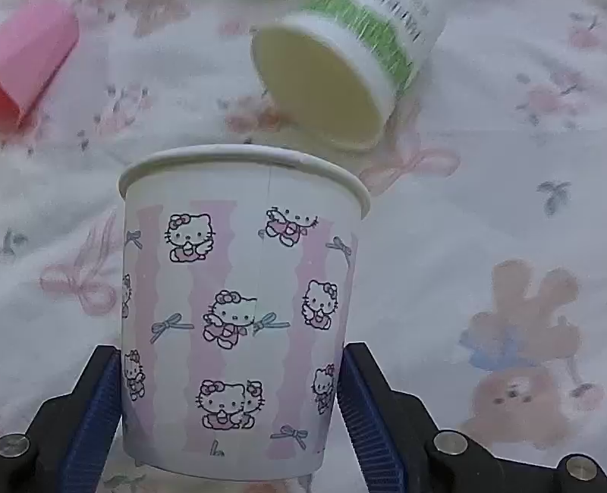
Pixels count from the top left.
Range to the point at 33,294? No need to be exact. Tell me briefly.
About 8 in.
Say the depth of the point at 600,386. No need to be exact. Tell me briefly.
6 in from the camera.
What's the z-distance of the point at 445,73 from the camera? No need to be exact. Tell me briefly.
Roughly 9 in from the viewpoint.
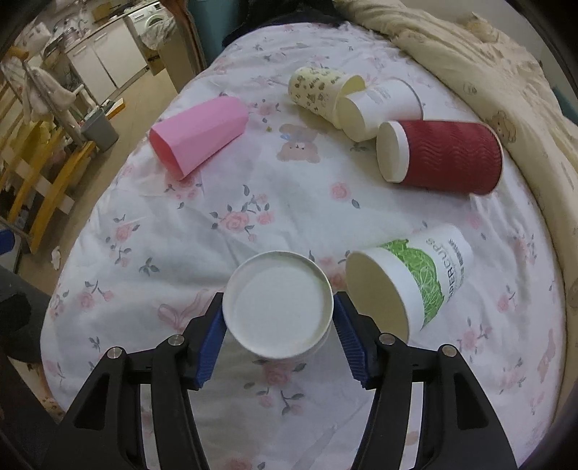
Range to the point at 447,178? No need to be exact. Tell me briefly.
About 6 in.
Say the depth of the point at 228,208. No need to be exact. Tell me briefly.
8 in from the camera.
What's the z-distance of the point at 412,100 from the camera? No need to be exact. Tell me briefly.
Roughly 7 in from the viewpoint.
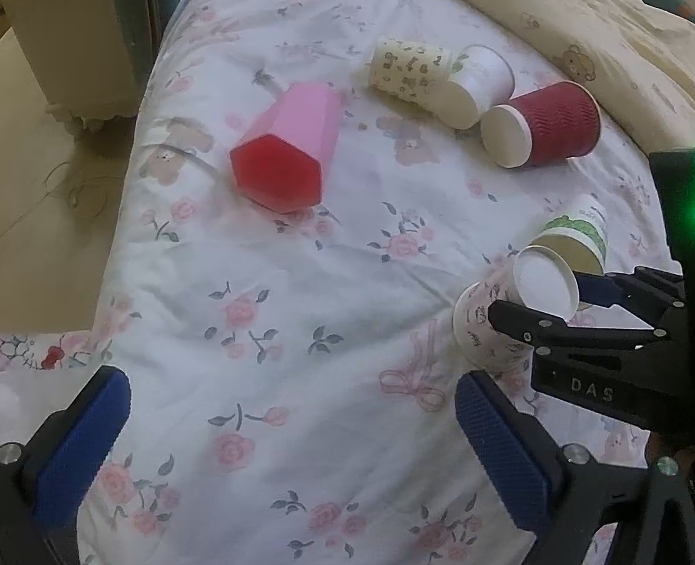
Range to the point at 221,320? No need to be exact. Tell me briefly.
About 9 in.
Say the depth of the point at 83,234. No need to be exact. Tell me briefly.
27 in from the camera.
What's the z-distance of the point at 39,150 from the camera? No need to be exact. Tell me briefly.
Roughly 29 in from the viewpoint.
